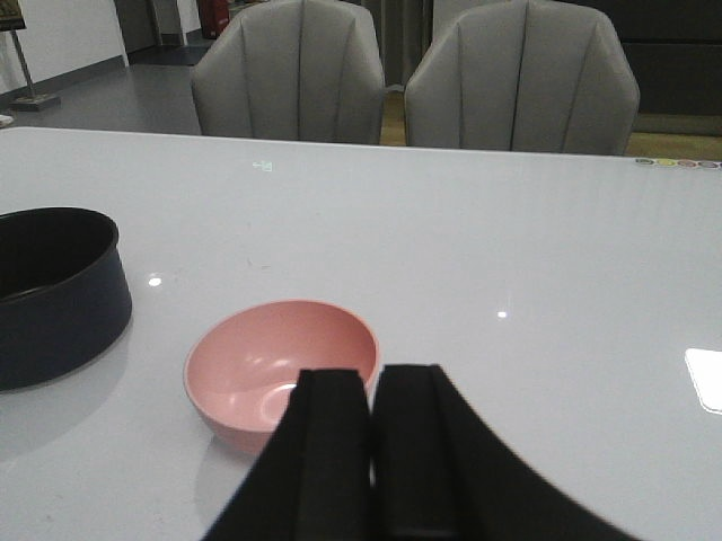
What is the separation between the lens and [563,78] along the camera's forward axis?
1.175 metres

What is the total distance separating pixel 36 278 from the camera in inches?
22.28

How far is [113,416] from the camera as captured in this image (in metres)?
0.419

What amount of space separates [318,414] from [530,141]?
1250mm

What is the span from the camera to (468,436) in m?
0.087

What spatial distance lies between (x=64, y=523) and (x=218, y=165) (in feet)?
1.972

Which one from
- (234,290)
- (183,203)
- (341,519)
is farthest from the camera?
(183,203)

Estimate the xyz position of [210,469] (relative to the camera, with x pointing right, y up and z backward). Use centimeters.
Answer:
(-9.9, -14.2, -37.5)

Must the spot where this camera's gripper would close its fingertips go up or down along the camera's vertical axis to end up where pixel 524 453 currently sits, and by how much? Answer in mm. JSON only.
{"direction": "down", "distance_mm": 101}

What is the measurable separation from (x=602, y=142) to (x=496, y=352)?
0.827 metres

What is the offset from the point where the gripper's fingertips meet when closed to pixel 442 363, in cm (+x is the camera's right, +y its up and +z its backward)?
(6.7, -5.6, -34.1)

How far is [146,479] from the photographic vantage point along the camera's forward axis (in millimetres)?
370

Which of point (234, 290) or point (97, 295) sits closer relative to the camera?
point (97, 295)

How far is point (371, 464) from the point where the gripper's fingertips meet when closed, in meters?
0.028

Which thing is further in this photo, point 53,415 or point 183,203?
point 183,203

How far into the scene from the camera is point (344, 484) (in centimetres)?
7.8

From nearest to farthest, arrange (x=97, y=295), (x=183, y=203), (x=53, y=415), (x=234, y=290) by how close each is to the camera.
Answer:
1. (x=53, y=415)
2. (x=97, y=295)
3. (x=234, y=290)
4. (x=183, y=203)

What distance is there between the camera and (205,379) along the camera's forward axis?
0.390 meters

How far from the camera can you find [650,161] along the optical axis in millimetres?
807

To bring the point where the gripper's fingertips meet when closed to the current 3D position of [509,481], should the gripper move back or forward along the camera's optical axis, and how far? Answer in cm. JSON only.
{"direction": "back", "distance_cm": 4.1}

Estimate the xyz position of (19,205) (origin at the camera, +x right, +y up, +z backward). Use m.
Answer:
(-0.454, 0.069, -0.753)

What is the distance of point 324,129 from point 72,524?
114.4 centimetres

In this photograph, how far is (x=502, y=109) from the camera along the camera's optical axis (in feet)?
4.093

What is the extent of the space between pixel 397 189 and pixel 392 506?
70.0 centimetres

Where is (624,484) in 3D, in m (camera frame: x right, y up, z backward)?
(0.170, -0.144, -0.357)

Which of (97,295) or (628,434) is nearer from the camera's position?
(628,434)

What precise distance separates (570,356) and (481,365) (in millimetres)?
76
